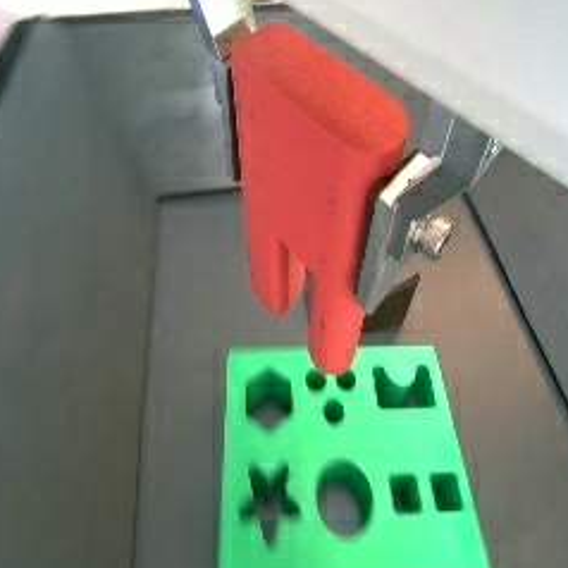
**Question:** Less than 20 in from the camera: is that where the spot at pixel column 75, row 488 is?
**Answer:** yes

**Question:** Estimate depth: the spot at pixel column 426, row 416.
**Answer:** 14.8 in

**Question:** What is the direct line distance between the spot at pixel column 435, row 194 and the spot at pixel column 397, row 471?
**Answer:** 11.7 in

**Question:** I'm trying to figure out if the spot at pixel column 342, row 387 or the spot at pixel column 435, row 194 is closer to the camera. Which?
**Answer:** the spot at pixel column 435, row 194

**Question:** Of the spot at pixel column 13, row 91 and the spot at pixel column 397, row 471, is the latter farther from the camera?
**Answer:** no

**Question:** Determine whether the spot at pixel column 330, row 103 is located at a distance greater than 11 in from the camera.
**Answer:** no

**Question:** Any idea how far the spot at pixel column 13, row 91 is from the spot at pixel column 342, row 387?
**Answer:** 18.1 in

